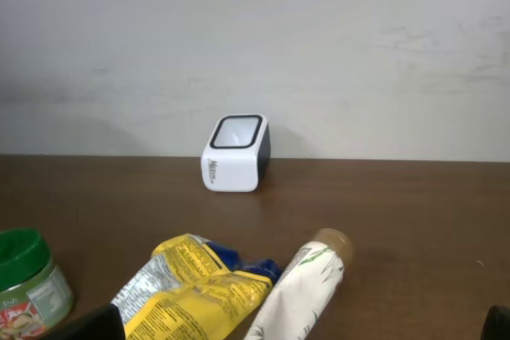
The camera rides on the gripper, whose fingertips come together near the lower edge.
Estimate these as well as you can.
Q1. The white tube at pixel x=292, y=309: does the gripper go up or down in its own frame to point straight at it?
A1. down

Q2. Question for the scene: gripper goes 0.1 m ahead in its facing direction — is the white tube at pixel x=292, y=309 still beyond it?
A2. yes

